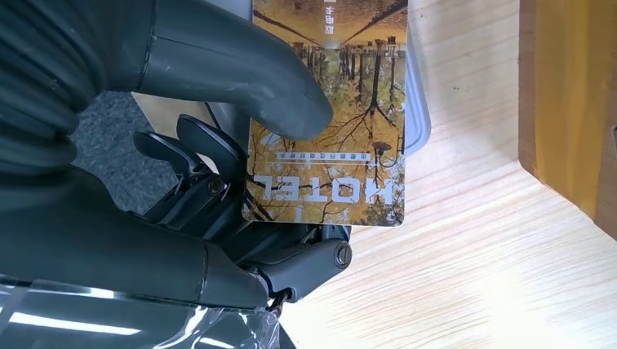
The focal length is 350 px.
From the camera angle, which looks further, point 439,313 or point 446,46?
point 439,313

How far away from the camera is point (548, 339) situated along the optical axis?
0.939 ft

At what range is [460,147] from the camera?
214 mm

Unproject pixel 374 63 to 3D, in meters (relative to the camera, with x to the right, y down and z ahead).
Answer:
(0.023, -0.040, 0.124)

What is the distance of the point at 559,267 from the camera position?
25.6 centimetres

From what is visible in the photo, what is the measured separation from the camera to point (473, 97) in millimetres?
201

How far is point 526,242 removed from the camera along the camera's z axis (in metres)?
0.246

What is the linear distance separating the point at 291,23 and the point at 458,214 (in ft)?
0.562

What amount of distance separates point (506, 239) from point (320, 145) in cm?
19.0

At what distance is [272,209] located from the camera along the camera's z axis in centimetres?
12.6

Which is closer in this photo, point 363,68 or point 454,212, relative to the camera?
point 363,68

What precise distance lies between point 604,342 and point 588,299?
0.191 ft

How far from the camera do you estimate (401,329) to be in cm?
27.3

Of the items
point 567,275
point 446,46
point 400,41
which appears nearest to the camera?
point 400,41

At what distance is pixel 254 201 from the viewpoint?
0.126 m

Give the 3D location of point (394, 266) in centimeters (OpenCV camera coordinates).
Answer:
(6.1, 6.5, 24.8)

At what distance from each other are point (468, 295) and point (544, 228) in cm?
7.4

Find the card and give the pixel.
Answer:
[334, 98]
